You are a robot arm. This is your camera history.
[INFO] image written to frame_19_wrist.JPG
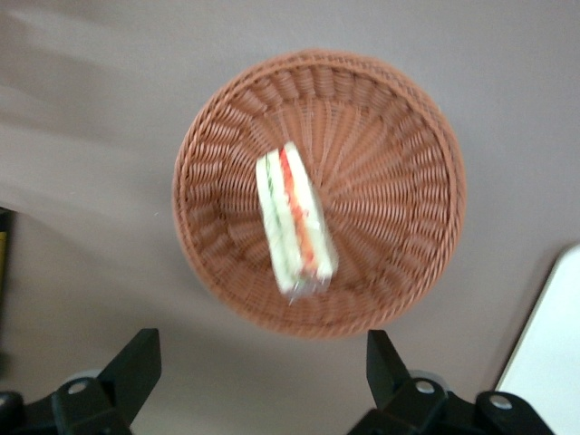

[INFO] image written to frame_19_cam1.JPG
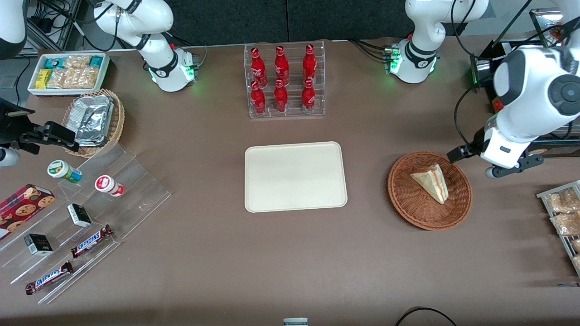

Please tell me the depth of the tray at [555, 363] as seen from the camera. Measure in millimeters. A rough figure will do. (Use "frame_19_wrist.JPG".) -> ~433 millimeters.
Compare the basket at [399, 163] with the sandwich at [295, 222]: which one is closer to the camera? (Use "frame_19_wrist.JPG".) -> The sandwich.
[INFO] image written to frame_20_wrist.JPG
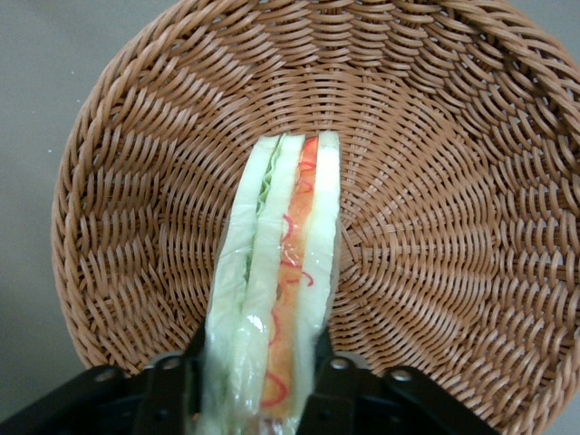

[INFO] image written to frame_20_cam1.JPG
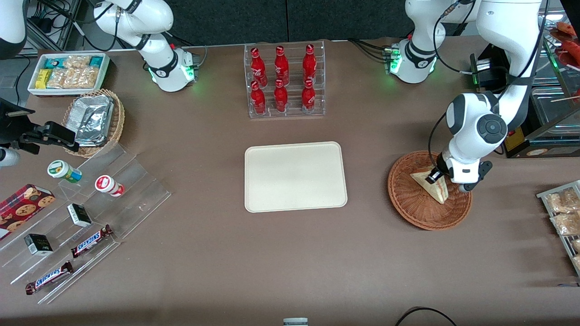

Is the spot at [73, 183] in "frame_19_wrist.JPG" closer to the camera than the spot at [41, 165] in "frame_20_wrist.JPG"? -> Nope.
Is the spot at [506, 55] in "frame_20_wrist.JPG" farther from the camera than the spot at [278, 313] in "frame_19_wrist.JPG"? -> Nope.
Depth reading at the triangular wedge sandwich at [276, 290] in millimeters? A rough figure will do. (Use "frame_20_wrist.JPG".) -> ~143 millimeters.
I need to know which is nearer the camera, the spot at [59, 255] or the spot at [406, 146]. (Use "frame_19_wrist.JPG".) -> The spot at [406, 146].
